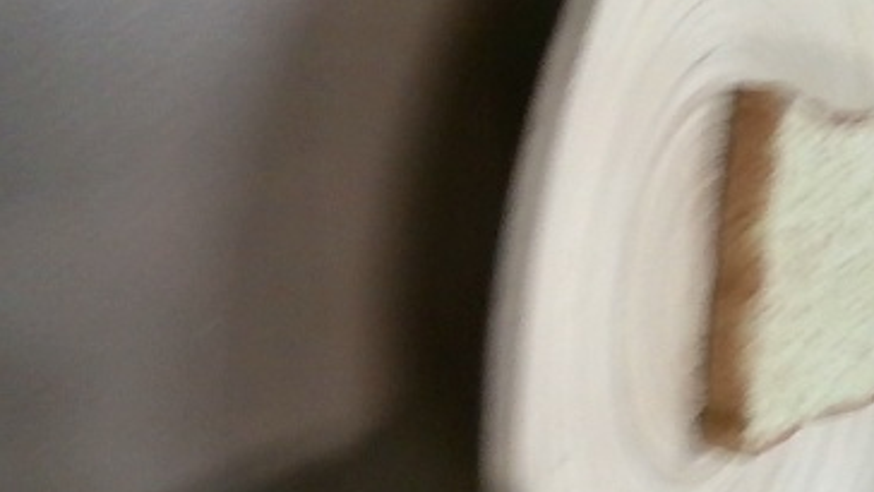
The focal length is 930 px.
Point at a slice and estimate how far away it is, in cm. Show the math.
Position in the image: (836, 200)
Endpoints: (812, 421), (846, 114)
Size in pixels = sqrt((846 - 812)^2 + (421 - 114)^2) = 309 px
True size: about 10.7 cm
Distance from the camera = focal length * true size / size in pixels = 930 * 10.7 / 309 = 32.2 cm
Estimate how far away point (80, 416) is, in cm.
14.3
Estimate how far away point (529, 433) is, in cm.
17.1
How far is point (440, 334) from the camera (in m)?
0.212
